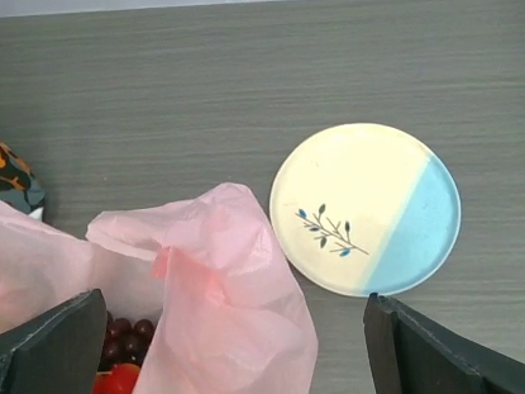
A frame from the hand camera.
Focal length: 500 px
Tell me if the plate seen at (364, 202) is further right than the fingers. yes
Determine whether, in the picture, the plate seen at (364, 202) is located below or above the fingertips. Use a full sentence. In the picture, the plate seen at (364, 202) is above the fingertips.
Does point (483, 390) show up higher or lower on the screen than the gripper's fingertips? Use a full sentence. Point (483, 390) is lower in the image.
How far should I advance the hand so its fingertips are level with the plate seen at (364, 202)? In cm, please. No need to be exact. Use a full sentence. The forward offset of the plate seen at (364, 202) from the gripper's fingertips along the approach axis is 32 cm.
